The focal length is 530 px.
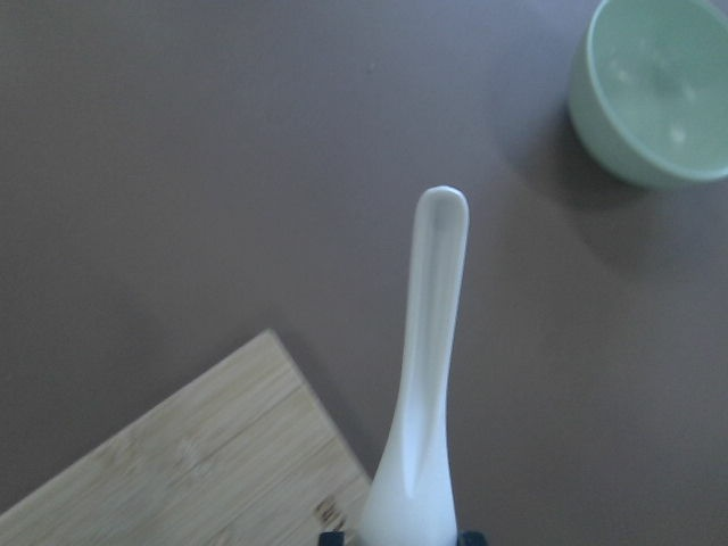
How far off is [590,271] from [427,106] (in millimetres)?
143

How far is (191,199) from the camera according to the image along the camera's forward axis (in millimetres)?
284

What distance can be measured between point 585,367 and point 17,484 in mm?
297

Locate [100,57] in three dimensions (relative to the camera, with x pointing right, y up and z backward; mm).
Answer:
(-146, 121, -293)

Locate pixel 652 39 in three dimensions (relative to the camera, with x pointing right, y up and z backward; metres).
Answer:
(0.191, 0.157, -0.349)

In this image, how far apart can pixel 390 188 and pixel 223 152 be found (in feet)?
0.316

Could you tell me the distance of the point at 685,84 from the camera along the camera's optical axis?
1.145ft

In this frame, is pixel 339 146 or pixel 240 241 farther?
pixel 339 146

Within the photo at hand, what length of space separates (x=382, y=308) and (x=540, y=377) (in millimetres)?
99

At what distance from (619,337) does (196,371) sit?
244 mm

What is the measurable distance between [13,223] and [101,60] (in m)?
0.101

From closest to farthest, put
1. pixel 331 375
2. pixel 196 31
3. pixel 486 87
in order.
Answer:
1. pixel 331 375
2. pixel 196 31
3. pixel 486 87

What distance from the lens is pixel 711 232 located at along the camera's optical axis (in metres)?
0.353

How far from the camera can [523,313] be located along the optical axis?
30.8cm

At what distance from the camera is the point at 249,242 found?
28.5cm

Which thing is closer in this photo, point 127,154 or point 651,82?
point 127,154

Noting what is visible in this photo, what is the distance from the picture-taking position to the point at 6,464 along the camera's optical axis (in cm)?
24.1

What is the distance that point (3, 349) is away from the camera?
25.3 cm

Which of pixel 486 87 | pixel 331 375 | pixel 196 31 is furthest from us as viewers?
pixel 486 87

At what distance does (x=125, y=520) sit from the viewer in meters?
0.233

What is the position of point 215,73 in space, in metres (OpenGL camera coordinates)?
(-0.085, 0.116, -0.304)

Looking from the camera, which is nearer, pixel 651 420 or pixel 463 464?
pixel 463 464

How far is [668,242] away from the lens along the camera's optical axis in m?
0.343
